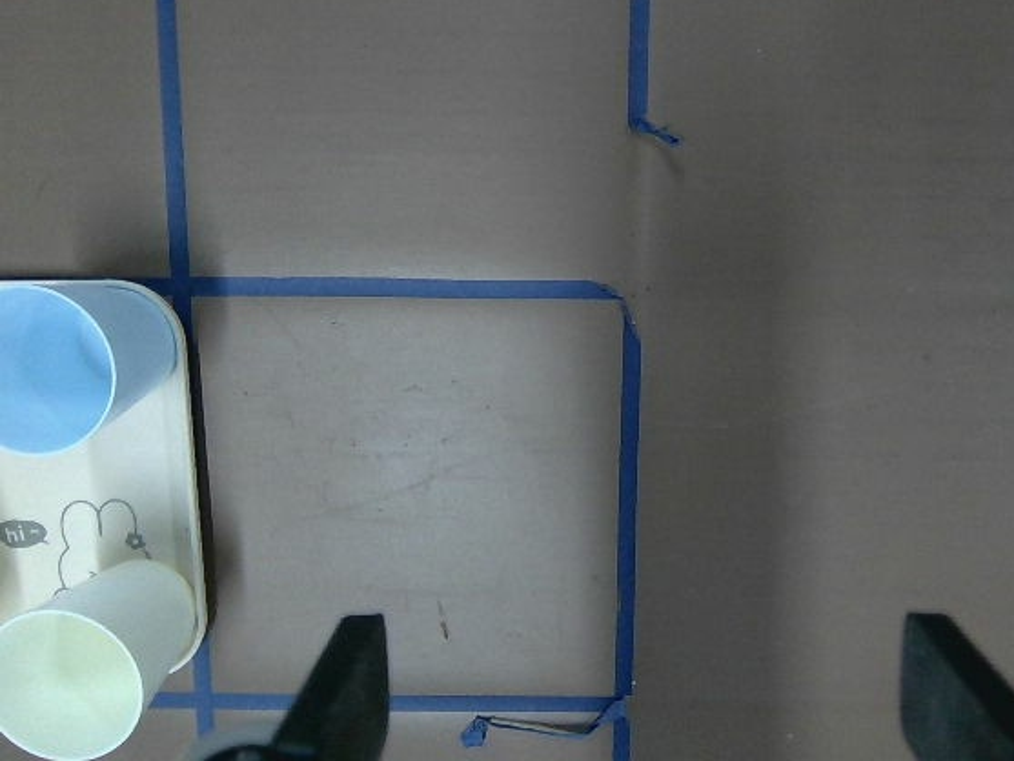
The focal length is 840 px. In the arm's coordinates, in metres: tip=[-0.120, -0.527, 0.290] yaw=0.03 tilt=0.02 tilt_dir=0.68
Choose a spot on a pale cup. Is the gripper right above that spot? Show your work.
Pale cup: at (82, 681)
Where the gripper would land: (605, 378)
Gap right in the picture ≈ -0.277 m
Gap up in the picture ≈ -0.147 m
Picture right, in the arm's axes = (cos(yaw), sin(yaw)) = (cos(0.03), sin(0.03)) = (1.000, 0.030)
Picture up, in the arm's axes = (-sin(yaw), cos(yaw)) = (-0.030, 1.000)
Move = gap right * picture right + gap up * picture up = -0.277 * (1.000, 0.030) + (-0.147) * (-0.030, 1.000) = (-0.273, -0.155) m
New position = tip + move = (-0.120, -0.527) + (-0.273, -0.155) = (-0.393, -0.682) m
Distance to move = sqrt((-0.273)^2 + (-0.155)^2) = 0.314 m
Lined up (within 0.02 m)? 0.314 >= 0.02, so no
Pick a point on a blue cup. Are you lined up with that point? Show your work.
Blue cup: at (55, 370)
Where the gripper would land: (605, 378)
Gap right in the picture ≈ -0.282 m
Gap up in the picture ≈ 0.015 m
Picture right, in the arm's axes = (cos(yaw), sin(yaw)) = (cos(0.03), sin(0.03)) = (1.000, 0.030)
Picture up, in the arm's axes = (-sin(yaw), cos(yaw)) = (-0.030, 1.000)
Move = gap right * picture right + gap up * picture up = -0.282 * (1.000, 0.030) + 0.015 * (-0.030, 1.000) = (-0.282, 0.007) m
New position = tip + move = (-0.120, -0.527) + (-0.282, 0.007) = (-0.402, -0.520) m
Distance to move = sqrt((-0.282)^2 + 0.007^2) = 0.282 m
Lined up (within 0.02 m)? 0.282 >= 0.02, so no
